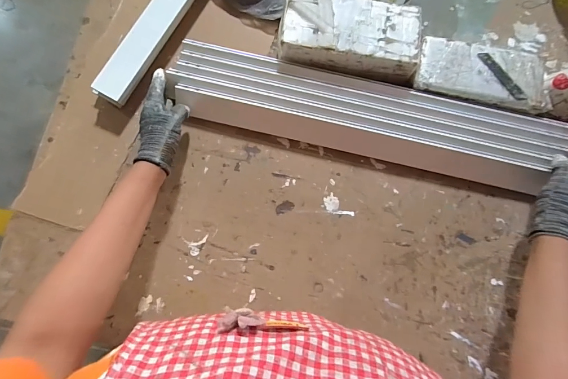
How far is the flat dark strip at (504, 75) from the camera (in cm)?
53.0
